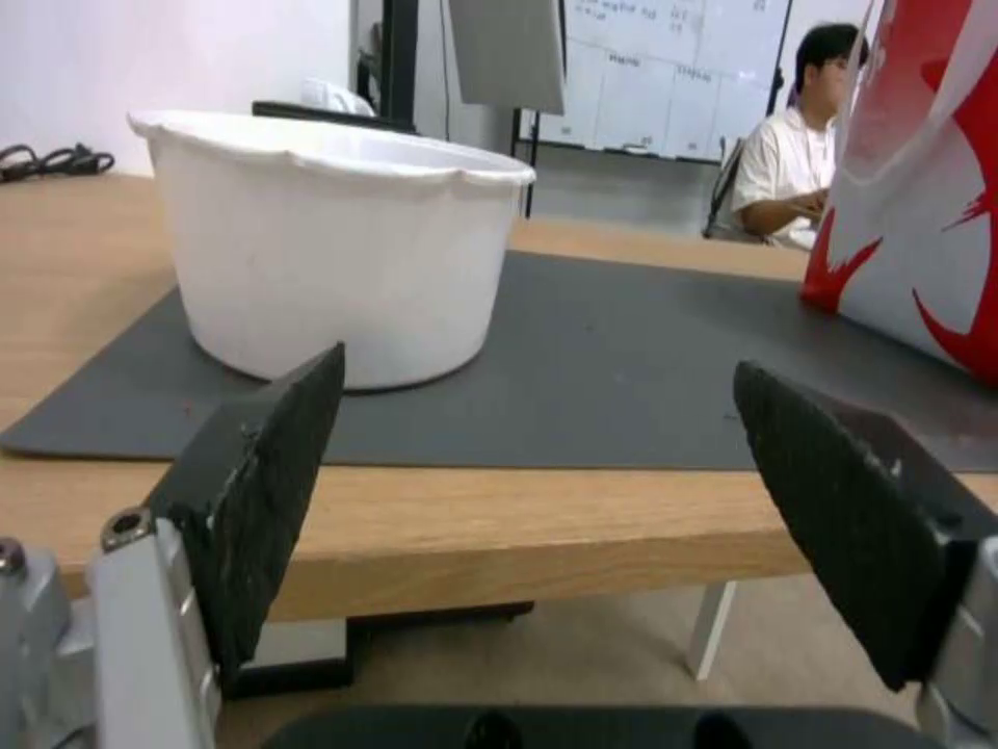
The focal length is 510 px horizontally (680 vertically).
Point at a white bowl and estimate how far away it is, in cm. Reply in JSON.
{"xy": [320, 232], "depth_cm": 24.0}
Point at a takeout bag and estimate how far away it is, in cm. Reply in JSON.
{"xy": [902, 256], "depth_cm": 47.9}
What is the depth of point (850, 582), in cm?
9.3
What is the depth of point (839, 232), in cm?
54.8
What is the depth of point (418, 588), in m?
0.218
